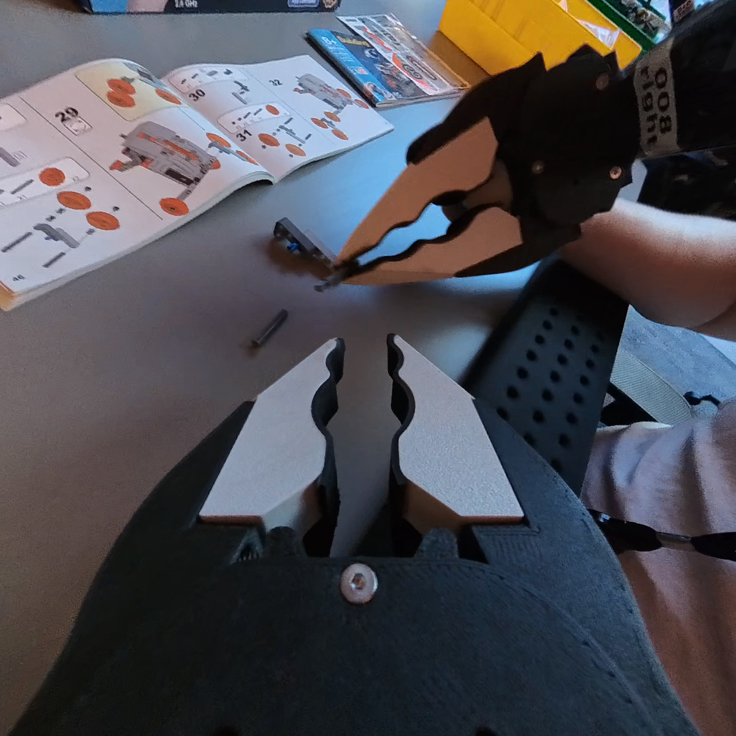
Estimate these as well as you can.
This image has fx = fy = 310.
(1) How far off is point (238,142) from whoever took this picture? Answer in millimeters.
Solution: Approx. 246 mm.
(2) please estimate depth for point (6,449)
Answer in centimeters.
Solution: Approx. 12.8 cm.
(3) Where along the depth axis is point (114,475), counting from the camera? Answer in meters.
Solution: Approx. 0.137 m.
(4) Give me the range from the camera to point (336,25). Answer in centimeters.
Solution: Approx. 40.0 cm.
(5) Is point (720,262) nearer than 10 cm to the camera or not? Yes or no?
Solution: No.
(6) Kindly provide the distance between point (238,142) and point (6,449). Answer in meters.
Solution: Approx. 0.248 m.
